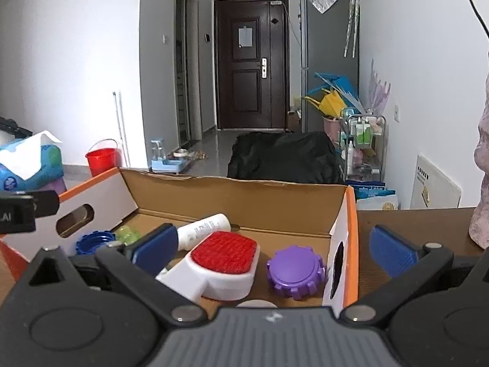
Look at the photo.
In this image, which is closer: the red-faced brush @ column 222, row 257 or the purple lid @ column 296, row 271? The red-faced brush.
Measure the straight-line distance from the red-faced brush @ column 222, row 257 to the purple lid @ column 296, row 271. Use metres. 0.074 metres.
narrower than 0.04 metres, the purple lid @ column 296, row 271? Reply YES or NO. NO.
